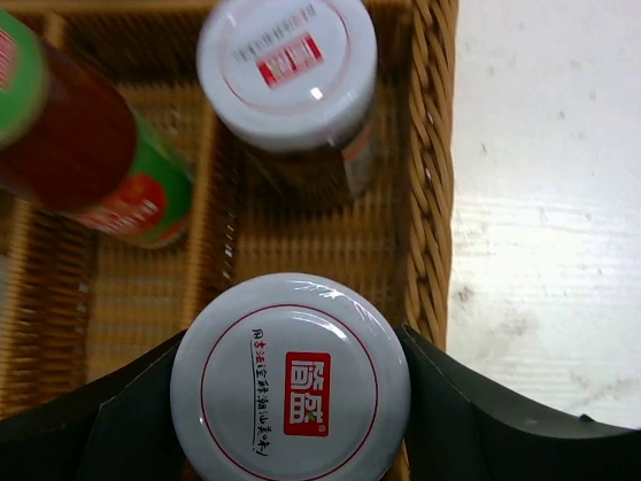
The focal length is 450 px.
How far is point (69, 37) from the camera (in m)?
0.221
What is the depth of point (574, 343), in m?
0.225
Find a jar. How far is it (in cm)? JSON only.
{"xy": [288, 66], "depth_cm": 14.8}
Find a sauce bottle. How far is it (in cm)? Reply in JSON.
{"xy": [32, 119], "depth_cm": 12.7}
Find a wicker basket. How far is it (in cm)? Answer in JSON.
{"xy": [92, 301], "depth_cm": 25.1}
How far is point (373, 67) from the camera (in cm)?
15.0
